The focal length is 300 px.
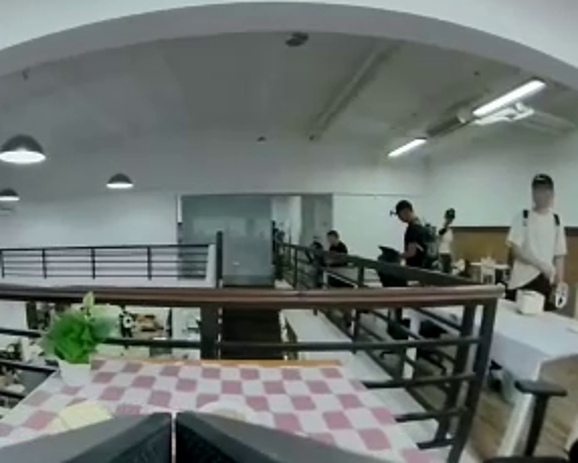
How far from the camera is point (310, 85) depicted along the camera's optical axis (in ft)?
14.637

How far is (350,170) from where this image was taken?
19.523 feet

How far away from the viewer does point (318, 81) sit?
438.0 cm

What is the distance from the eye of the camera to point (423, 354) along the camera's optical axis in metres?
2.662

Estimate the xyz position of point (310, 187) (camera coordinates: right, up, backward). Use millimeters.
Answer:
(396, 804, -5774)

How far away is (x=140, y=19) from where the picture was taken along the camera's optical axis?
1070 millimetres

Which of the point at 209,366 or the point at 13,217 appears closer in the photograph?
the point at 209,366

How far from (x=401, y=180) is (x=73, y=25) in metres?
5.952

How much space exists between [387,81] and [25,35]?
14.102 ft

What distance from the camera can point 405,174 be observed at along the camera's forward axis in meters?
6.151

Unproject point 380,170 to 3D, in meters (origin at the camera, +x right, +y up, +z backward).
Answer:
(1.758, 1.138, -6.062)

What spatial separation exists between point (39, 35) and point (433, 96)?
4.983 m

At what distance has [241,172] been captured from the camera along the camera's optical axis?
554.5 cm

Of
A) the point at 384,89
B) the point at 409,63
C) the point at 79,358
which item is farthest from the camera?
the point at 384,89

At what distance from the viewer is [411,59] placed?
145.48 inches

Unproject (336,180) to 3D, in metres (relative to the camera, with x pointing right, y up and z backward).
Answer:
(0.884, 0.922, -5.880)

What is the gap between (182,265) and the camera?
18.819 feet

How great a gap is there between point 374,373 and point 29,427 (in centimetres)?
252.3

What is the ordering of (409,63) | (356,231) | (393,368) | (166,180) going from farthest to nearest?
(356,231) > (166,180) > (409,63) > (393,368)

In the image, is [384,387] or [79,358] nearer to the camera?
[79,358]

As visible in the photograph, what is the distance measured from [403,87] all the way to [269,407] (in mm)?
4746

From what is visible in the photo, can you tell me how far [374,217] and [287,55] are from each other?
335.3 centimetres

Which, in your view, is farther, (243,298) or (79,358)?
(243,298)
